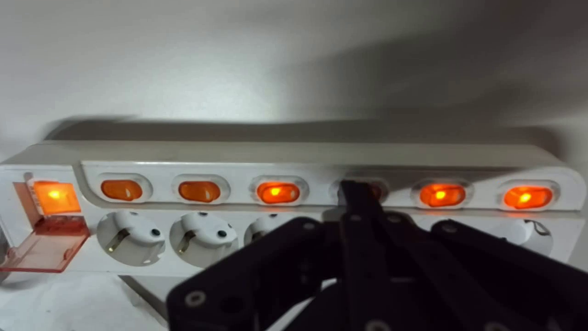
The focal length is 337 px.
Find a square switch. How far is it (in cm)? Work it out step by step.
Pixel: (56, 197)
Edges: (37, 198), (76, 194)
Apparent size = √((76 - 37)² + (198 - 194)²) = 39 px
True size ≈ 2.2 cm
Distance = focal length · true size / apparent size = 337 · 2.2 / 39 = 19.0 cm
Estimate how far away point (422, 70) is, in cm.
18.1
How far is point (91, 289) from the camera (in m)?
0.254
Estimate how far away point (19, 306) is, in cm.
26.3
